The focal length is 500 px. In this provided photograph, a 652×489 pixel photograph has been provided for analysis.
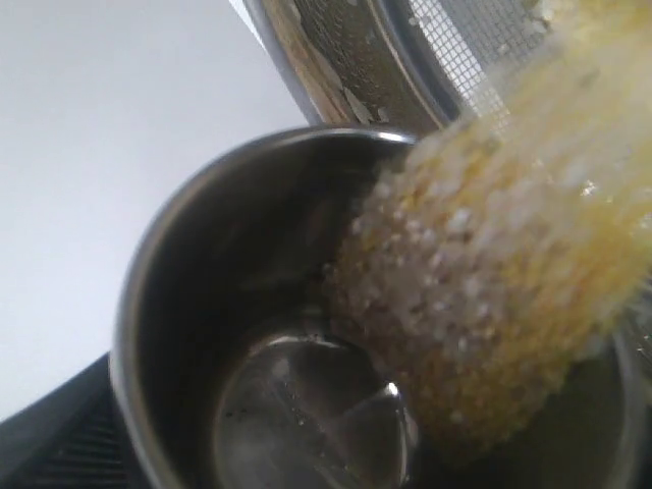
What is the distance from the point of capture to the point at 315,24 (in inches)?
6.28

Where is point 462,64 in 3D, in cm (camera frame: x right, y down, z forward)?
(4.3, -5.0, 15.9)

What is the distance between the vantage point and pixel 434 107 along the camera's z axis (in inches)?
6.33

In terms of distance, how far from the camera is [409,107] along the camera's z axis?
166 mm

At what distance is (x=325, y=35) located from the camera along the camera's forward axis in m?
0.16

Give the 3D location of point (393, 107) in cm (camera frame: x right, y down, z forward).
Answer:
(2.3, -3.9, 16.9)

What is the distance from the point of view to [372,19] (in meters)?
0.16

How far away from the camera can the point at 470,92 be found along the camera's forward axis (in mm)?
162

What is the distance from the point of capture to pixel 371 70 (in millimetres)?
166

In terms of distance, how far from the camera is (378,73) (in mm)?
166

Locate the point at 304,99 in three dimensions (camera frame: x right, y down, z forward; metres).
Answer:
(-0.006, -0.038, 0.153)

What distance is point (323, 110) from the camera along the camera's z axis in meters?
0.16

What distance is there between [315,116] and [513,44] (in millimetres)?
61
